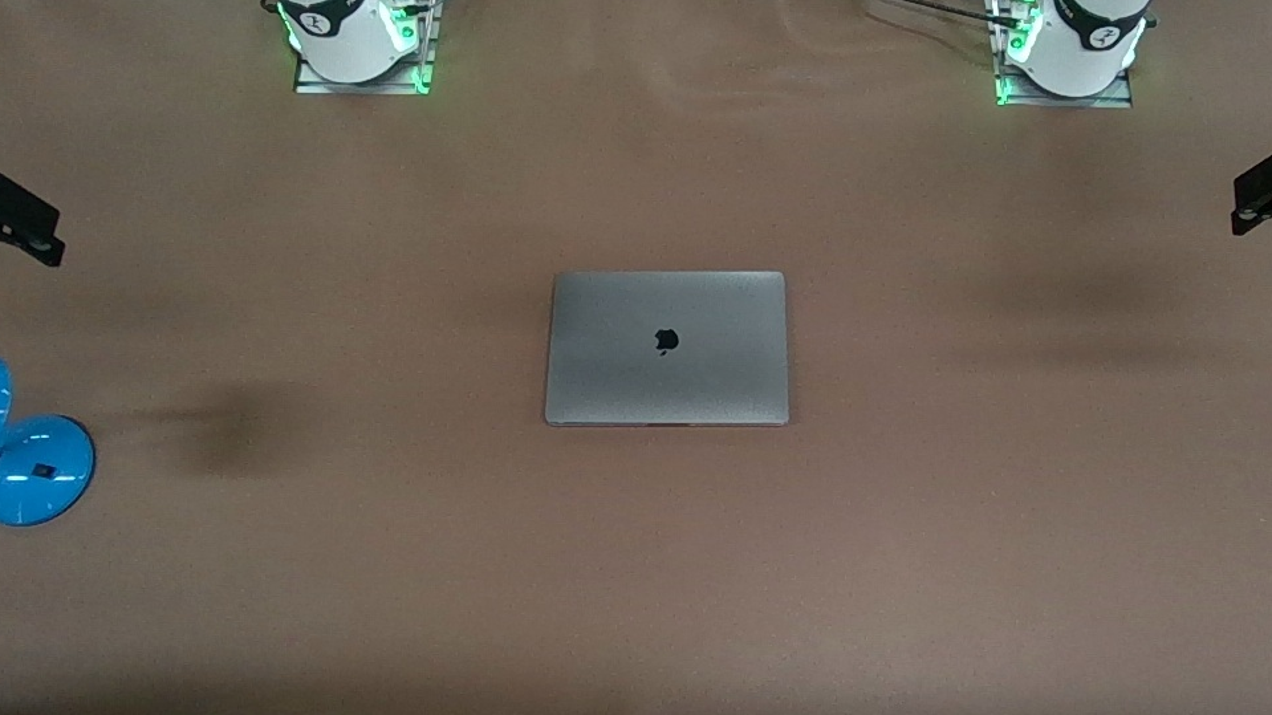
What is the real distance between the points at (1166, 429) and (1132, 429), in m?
0.042
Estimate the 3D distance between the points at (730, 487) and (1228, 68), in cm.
96.5
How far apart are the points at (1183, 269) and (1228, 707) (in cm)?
55.5
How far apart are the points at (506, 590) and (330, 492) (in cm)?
25.4
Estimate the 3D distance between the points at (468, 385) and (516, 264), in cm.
18.0
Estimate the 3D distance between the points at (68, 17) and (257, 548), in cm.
89.5
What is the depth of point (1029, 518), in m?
1.058
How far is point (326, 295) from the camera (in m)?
1.152
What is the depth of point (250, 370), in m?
1.116
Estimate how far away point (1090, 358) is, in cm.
112.3
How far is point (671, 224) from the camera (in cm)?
118.3
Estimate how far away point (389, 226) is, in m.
1.184
